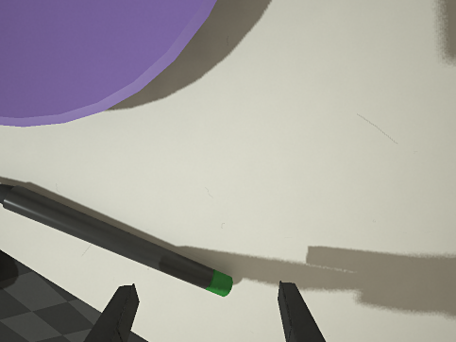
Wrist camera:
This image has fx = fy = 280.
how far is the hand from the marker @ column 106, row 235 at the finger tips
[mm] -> 59 millimeters, roughly.
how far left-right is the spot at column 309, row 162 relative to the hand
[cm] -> Around 4.7 centimeters right.
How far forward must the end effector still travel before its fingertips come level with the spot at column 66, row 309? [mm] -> 38 millimeters from the fingertips.
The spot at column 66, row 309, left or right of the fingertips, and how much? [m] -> For the spot at column 66, row 309: 0.106 meters left.
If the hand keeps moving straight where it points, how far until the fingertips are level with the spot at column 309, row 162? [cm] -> Estimated 2.7 centimeters.
